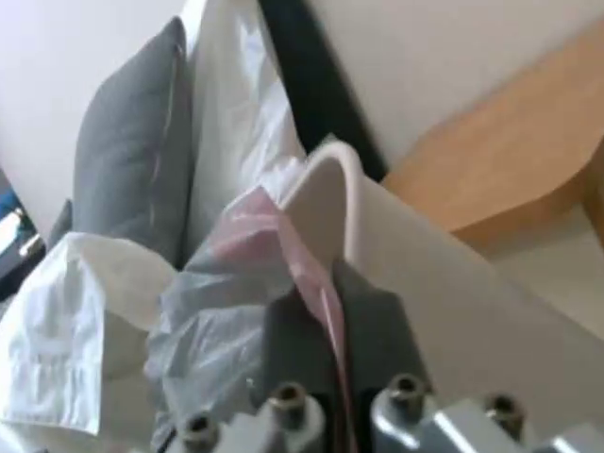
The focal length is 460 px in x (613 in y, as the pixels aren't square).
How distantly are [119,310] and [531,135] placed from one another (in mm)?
395

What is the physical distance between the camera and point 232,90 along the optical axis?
78.8 centimetres

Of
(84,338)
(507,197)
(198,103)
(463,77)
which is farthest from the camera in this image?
(198,103)

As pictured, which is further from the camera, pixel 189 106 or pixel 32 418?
pixel 189 106

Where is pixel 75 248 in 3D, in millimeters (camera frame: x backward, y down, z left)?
(-457, 17, 229)

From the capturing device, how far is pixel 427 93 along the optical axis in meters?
0.746

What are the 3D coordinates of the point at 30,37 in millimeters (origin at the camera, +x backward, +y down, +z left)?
(-1790, -558, 1067)

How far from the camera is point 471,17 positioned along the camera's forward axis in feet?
2.121

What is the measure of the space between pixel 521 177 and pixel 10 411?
1.647 feet

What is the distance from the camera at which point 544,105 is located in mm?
431

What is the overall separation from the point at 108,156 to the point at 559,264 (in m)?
0.643

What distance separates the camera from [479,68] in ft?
2.193

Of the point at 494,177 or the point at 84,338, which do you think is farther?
the point at 84,338

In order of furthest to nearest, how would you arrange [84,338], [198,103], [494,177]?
1. [198,103]
2. [84,338]
3. [494,177]

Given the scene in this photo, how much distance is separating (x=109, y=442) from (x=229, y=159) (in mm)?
401

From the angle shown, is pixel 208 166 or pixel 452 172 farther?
pixel 208 166

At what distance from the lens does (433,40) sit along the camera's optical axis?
69.8 centimetres

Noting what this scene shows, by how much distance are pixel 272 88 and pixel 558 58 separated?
0.425 meters

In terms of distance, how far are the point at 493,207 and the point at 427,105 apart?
45.4 centimetres

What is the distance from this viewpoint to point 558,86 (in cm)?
44.7

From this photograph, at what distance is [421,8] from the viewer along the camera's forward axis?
2.270ft

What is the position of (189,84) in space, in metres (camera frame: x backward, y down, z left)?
(-0.784, -0.181, 0.192)

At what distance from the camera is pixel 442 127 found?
2.345 ft
